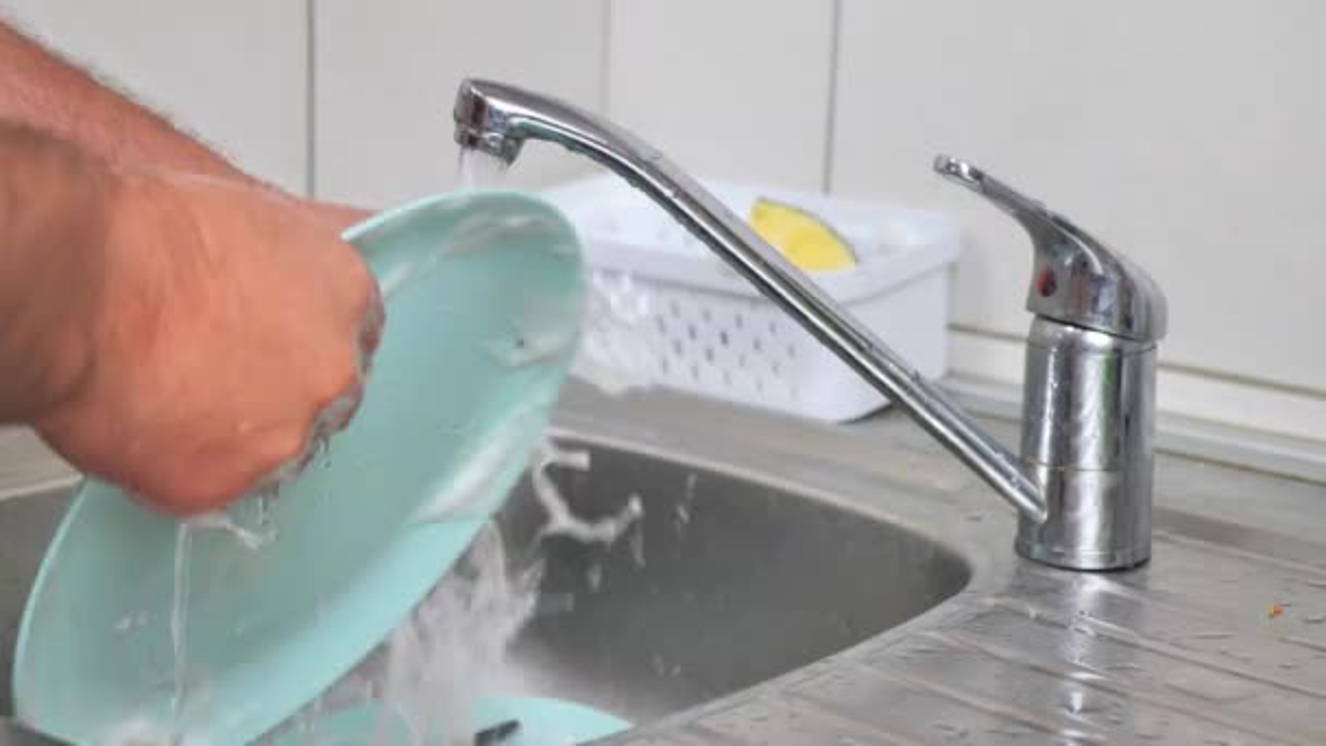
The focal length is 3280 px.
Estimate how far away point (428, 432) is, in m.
1.047
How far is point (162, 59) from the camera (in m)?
1.142
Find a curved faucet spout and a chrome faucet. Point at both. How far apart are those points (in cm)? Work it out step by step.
Curved faucet spout: pixel (746, 256), depth ≈ 98.1 cm
Chrome faucet: pixel (1063, 343), depth ≈ 100.8 cm
Gap across the image ≈ 10.1 cm
Depth gap = 100.8 − 98.1 = 2.7 cm
Distance = √(gap across the image² + depth gap²) = √(10.1² + 2.7²) = 10.5 cm
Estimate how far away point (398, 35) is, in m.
1.227
